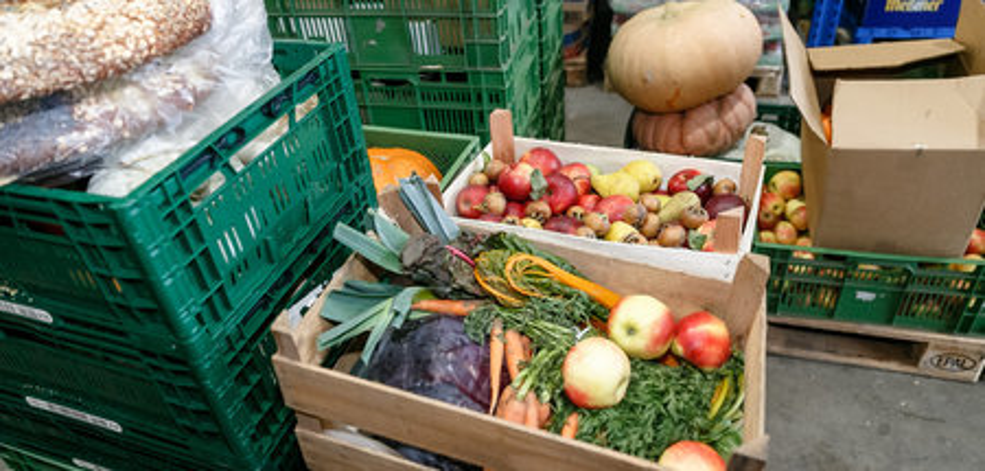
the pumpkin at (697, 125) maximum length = 0.3 metres
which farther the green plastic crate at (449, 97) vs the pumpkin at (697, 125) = the pumpkin
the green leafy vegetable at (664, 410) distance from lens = 1.1 metres
